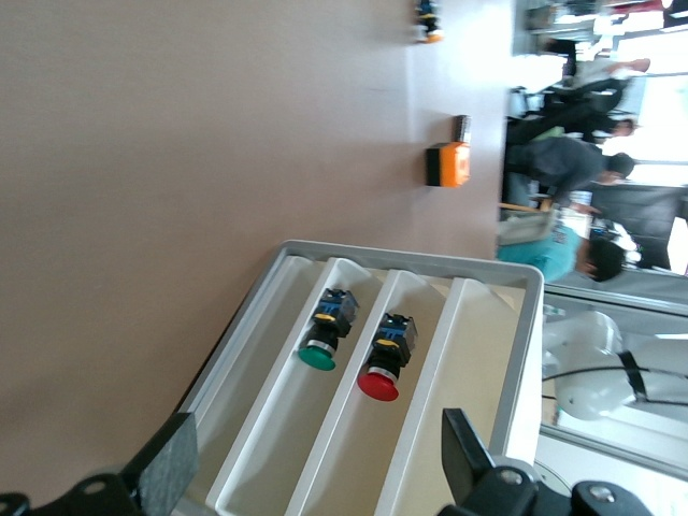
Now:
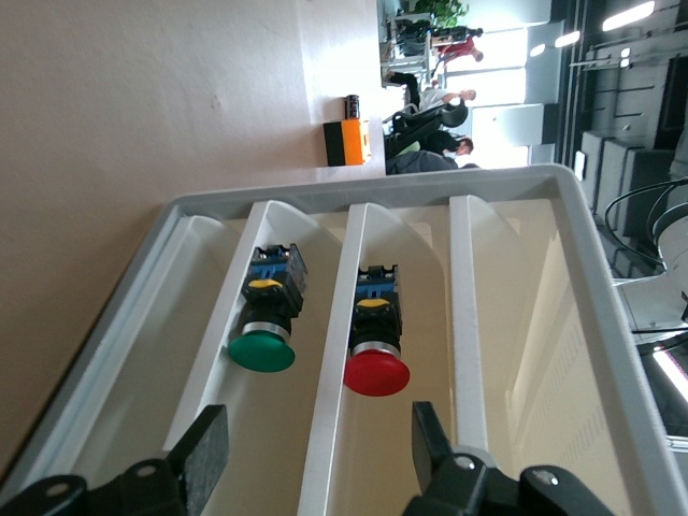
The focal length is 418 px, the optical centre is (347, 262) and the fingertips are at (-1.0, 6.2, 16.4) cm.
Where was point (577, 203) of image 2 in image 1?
[534, 302]
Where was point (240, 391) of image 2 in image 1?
[302, 376]
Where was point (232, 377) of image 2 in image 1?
[298, 368]
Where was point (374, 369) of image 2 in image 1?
[375, 385]
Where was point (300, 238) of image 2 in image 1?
[358, 281]
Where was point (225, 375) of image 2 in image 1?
[293, 367]
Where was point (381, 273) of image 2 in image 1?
[400, 320]
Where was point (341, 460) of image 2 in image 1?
[348, 433]
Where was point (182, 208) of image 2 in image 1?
[288, 249]
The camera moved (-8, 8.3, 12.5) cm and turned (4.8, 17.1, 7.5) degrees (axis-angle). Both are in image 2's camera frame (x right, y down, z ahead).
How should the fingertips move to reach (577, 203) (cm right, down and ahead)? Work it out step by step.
In image 1: (534, 302)
Lens distortion: small
Without the rotation = (534, 302) rotated by (-4.8, -17.1, -7.5) degrees = (405, 318)
Disparity in x = 405 - 577 = -172 px
Pixels from centre = 405 - 347 = 58 px
Depth = (focal length × move right - pixels from centre × move ahead) / disparity = (418 × (-8) - 58 × 12.5) / (-172) = (-3344 - 725) / (-172) = -4069 / (-172) = 23.7 cm
Right of the camera = (x - centre x) × depth / focal length = (577 - 347) × 23.7 / 418 = 13.0 cm
Down from the camera = (y - centre y) × depth / focal length = (203 - 262) × 23.7 / 418 = -3.3 cm
Offset = (right, down, depth) - fingertips = (13.0, -3.3, 23.7) - (-1.0, 6.2, 16.4) = (14.0, -9.5, 7.3) cm
Between the fingers? no
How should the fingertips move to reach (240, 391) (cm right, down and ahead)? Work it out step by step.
In image 1: (302, 376)
Lens distortion: small
Without the rotation = (302, 376) rotated by (-4.8, -17.1, -7.5) degrees = (185, 439)
Disparity in x = 185 - 240 = -55 px
Pixels from centre = 185 - 347 = -162 px
Depth = (focal length × move right - pixels from centre × move ahead) / disparity = (418 × (-8) - (-162) × 12.5) / (-55) = (-3344 - (-2025)) / (-55) = -1319 / (-55) = 24.0 cm
Right of the camera = (x - centre x) × depth / focal length = (240 - 347) × 24.0 / 418 = -6.1 cm
Down from the camera = (y - centre y) × depth / focal length = (391 - 262) × 24.0 / 418 = 7.4 cm
Offset = (right, down, depth) - fingertips = (-6.1, 7.4, 24.0) - (-1.0, 6.2, 16.4) = (-5.1, 1.2, 7.6) cm
Between the fingers? no
